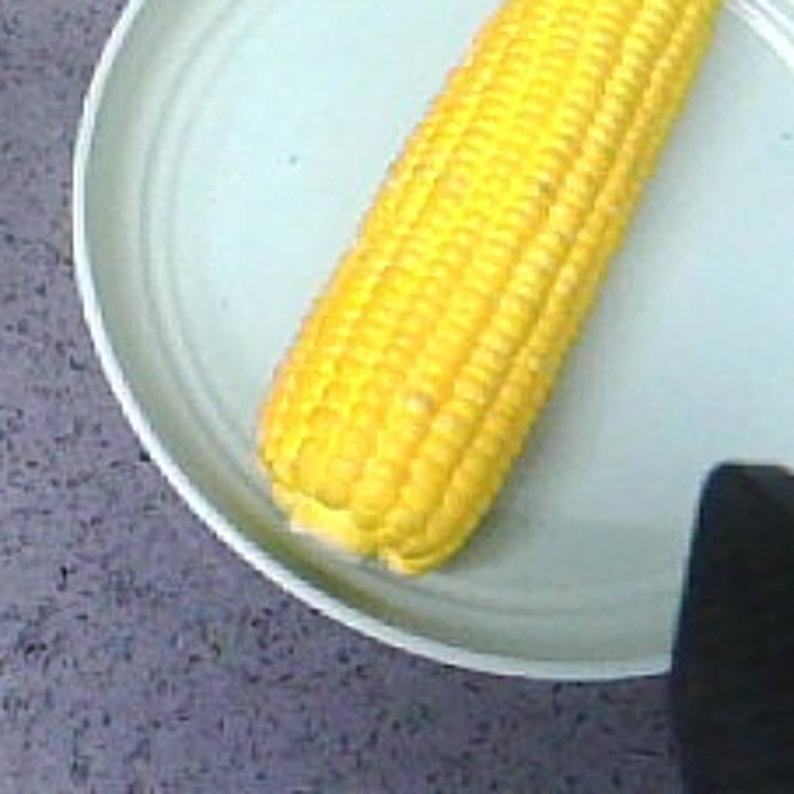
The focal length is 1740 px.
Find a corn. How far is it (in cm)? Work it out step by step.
Location: (414, 383)
Edge pixels: (421, 124), (622, 231)
Apparent size = √((622 - 421)² + (231 - 124)²) = 228 px
Real size ≈ 4.6 cm
Depth = focal length · real size / apparent size = 1740 · 4.6 / 228 = 35.1 cm
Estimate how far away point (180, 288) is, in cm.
38.8
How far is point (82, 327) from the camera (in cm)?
40.0
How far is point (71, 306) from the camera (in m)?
0.401
